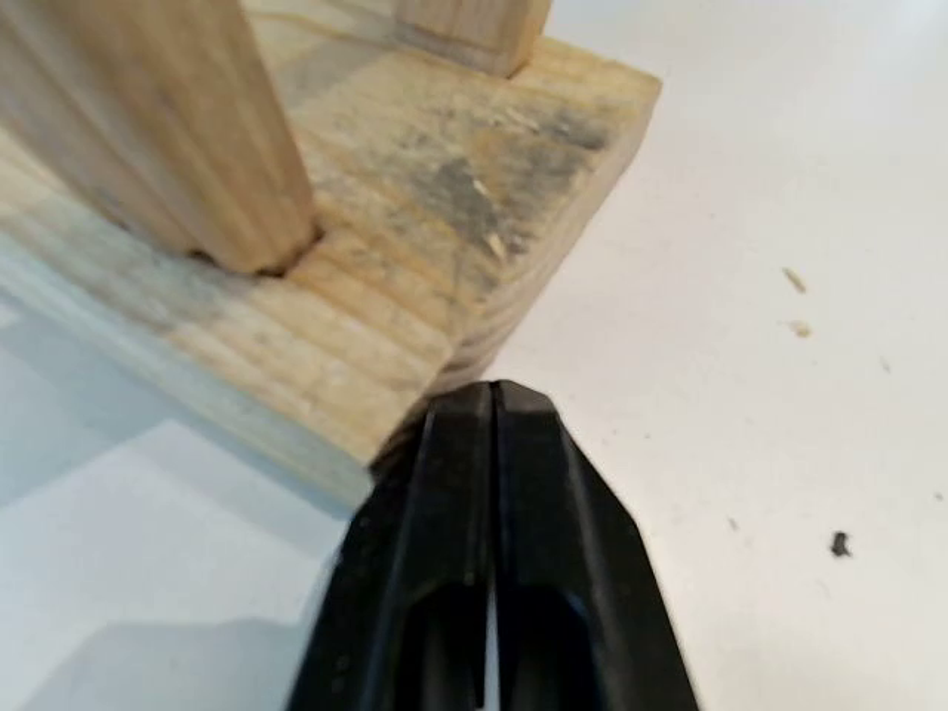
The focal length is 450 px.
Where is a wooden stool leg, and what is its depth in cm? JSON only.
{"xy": [489, 36], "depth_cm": 11.9}
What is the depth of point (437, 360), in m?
0.08
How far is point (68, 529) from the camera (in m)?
0.09
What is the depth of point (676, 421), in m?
0.11
